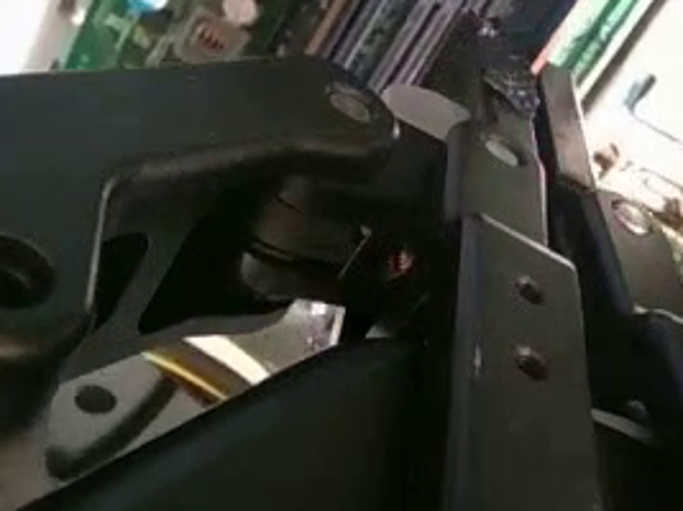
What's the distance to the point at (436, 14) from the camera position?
Approximately 7.3in.
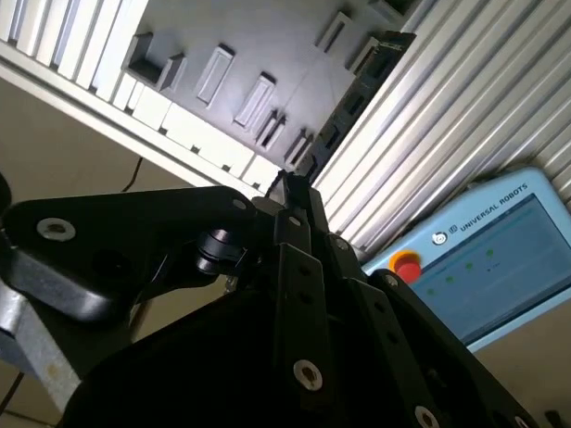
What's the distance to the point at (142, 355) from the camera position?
Approximately 2.4in.
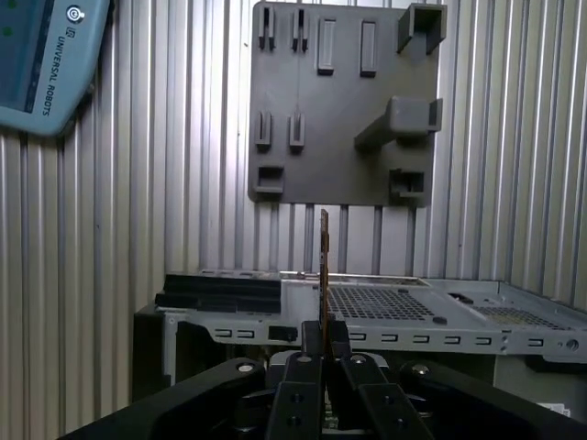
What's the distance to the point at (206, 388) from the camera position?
Approximately 3.9in.
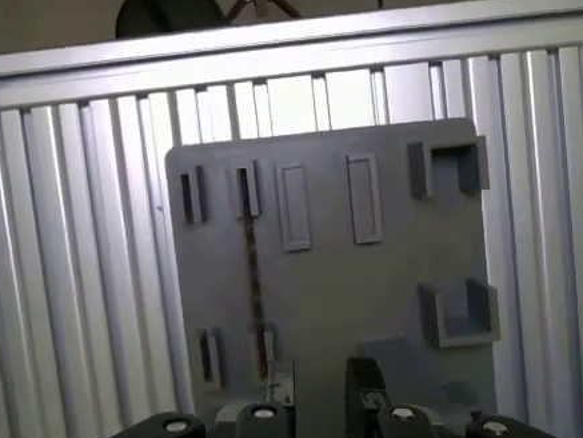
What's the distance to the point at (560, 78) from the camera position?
Approximately 14.0in.
